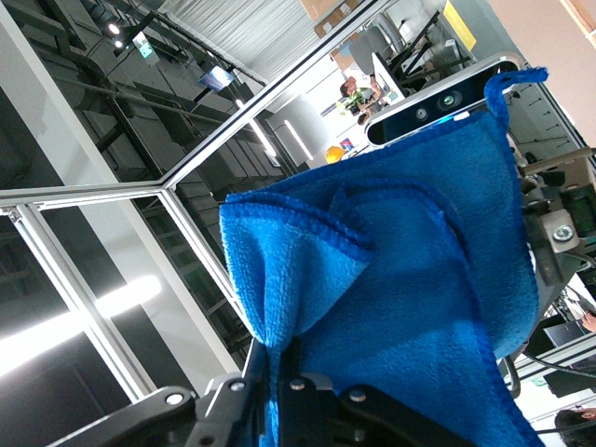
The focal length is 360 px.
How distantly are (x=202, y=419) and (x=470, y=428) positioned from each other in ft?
0.31

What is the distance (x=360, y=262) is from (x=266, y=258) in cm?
3.3

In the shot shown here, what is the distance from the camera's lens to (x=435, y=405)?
5.22 inches

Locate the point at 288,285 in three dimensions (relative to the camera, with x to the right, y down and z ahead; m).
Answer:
(-0.004, 0.021, 0.126)

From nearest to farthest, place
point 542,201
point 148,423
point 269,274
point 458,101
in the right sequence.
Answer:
point 148,423, point 269,274, point 542,201, point 458,101

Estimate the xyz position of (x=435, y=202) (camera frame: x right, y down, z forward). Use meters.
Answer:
(0.053, -0.009, 0.140)

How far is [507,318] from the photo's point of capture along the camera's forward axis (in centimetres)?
15.5

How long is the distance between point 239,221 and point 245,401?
2.26 inches

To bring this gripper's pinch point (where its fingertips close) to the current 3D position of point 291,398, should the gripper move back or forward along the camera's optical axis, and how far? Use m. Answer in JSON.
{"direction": "back", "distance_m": 0.054}

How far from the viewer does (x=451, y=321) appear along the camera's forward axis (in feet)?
0.46

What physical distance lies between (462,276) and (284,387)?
3.16 inches

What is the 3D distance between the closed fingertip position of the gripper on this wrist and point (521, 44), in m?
0.98

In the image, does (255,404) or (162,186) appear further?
(162,186)

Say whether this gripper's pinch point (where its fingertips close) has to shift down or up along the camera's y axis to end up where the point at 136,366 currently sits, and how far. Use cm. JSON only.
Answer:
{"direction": "down", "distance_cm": 23.5}

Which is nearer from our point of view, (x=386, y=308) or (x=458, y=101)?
(x=386, y=308)

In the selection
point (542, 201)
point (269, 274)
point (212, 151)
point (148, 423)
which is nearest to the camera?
point (148, 423)

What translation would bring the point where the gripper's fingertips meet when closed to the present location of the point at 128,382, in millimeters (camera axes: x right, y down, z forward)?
(-339, 260, 561)

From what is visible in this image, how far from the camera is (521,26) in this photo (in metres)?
0.80

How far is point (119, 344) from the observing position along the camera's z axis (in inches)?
29.30

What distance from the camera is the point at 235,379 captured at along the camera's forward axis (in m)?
0.12

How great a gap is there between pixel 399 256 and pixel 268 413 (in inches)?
3.01

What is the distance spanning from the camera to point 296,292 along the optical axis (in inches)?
5.03

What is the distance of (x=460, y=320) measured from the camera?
13.8cm

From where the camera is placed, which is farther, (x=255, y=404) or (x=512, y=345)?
(x=512, y=345)

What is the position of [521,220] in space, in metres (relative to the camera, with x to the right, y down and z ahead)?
(0.093, -0.002, 0.150)

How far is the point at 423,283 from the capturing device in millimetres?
143

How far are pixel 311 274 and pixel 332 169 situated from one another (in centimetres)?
4.3
